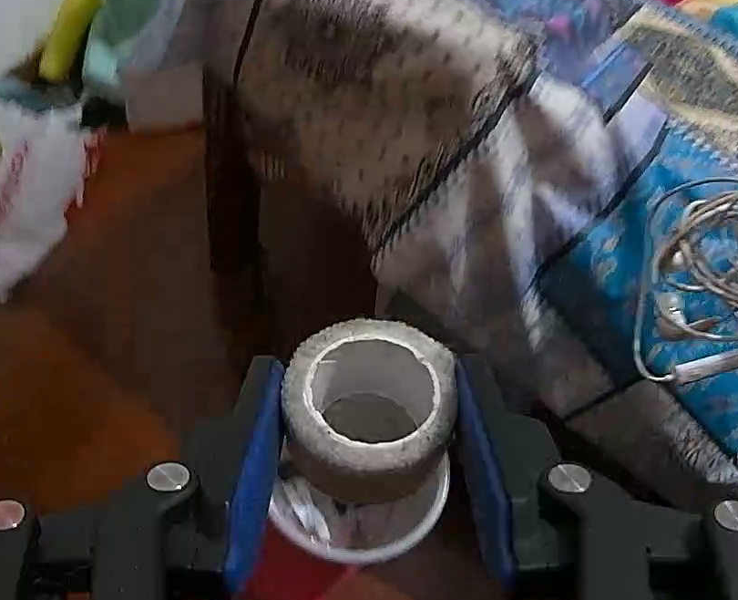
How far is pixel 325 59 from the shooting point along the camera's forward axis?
0.380 meters

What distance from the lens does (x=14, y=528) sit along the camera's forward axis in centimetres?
6.7

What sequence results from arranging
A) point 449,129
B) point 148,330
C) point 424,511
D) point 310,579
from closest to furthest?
point 449,129, point 424,511, point 310,579, point 148,330

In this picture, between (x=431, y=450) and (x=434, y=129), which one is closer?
(x=431, y=450)

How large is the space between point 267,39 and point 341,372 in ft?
1.146

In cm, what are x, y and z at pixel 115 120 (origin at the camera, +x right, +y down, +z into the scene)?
(-43.8, -29.7, 85.6)

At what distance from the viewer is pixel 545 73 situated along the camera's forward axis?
1.204ft

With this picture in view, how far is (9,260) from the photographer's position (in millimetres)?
653

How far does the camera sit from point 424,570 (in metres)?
0.629

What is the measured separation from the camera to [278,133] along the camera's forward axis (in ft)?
1.457

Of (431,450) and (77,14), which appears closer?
(431,450)

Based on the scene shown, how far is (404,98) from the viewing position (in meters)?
0.369

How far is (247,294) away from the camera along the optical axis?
765 millimetres

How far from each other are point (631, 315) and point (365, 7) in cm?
28.9

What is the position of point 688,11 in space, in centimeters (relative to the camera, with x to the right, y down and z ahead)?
(45.9, -39.6, 62.4)

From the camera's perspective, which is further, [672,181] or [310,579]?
[310,579]

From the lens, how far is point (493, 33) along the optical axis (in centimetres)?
35.3

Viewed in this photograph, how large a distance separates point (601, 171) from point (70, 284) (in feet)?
2.240

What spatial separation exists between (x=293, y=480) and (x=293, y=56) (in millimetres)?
457

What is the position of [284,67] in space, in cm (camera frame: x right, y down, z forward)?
(-6.6, -17.8, 40.3)

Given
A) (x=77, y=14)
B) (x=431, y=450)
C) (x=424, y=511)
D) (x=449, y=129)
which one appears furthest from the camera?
(x=77, y=14)

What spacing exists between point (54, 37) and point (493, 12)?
811 millimetres

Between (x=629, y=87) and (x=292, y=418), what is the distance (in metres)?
0.449
